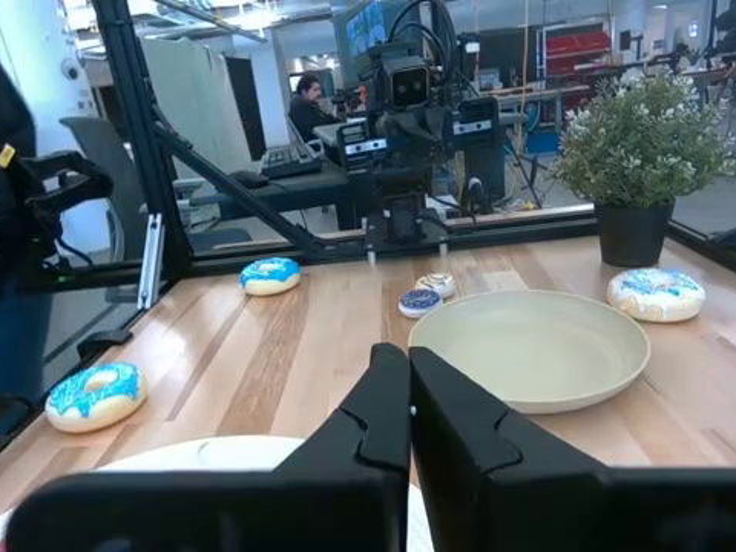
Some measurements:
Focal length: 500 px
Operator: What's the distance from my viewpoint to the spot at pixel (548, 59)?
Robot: approx. 3.761 m
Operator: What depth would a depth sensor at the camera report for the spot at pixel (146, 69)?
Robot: approx. 0.716 m
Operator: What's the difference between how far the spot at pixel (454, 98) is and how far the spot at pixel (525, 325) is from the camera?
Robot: approx. 0.086 m
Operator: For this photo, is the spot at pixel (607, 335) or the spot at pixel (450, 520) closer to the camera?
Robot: the spot at pixel (450, 520)
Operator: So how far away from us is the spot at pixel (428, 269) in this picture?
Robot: approx. 0.695 m
